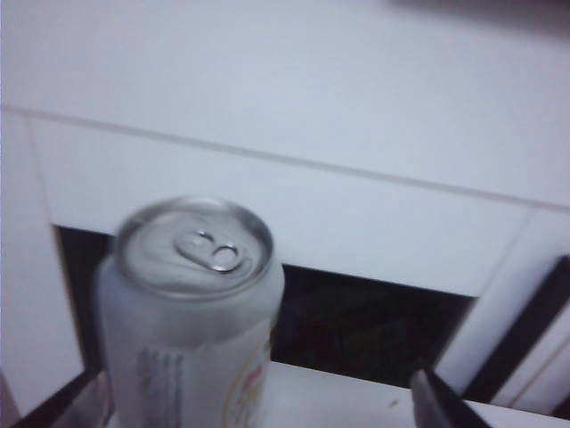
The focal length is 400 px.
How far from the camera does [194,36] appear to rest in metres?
0.168

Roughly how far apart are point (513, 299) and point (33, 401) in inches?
15.45

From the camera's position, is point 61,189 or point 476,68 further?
point 61,189

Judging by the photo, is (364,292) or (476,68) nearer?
(476,68)

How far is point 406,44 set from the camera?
16.5 cm

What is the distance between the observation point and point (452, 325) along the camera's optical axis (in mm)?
258

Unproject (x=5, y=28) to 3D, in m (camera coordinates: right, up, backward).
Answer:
(-0.122, 0.079, -0.170)

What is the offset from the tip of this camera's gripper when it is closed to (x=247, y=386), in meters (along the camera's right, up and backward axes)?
(-0.007, -0.025, -0.054)

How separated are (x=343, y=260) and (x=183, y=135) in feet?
0.366

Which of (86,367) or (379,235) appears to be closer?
(379,235)

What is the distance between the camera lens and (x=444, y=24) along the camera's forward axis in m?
0.160

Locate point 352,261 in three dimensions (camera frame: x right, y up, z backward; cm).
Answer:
(3.4, -2.7, -23.3)

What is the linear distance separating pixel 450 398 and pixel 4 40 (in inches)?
8.39

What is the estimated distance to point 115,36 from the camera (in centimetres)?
17.0

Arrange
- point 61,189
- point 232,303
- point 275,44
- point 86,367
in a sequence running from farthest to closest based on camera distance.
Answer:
point 86,367 → point 61,189 → point 275,44 → point 232,303

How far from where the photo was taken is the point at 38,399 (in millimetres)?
352

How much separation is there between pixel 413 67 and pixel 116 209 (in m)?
0.167

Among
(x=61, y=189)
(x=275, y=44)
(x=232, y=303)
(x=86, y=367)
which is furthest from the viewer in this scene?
(x=86, y=367)

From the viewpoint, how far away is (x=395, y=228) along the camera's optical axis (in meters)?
0.218

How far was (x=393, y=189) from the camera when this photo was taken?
0.204 meters

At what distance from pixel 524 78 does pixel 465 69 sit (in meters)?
0.025

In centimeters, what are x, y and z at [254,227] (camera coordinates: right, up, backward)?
(-2.1, -0.7, -22.1)

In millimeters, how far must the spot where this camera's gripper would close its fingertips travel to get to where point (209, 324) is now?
31

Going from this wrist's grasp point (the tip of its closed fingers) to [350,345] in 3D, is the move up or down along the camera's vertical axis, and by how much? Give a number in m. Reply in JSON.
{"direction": "down", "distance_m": 0.051}

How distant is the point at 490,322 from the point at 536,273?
0.140 ft

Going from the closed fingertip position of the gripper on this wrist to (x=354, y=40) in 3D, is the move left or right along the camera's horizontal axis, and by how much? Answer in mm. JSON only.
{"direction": "right", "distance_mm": 35}

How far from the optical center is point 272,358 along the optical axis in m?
0.272
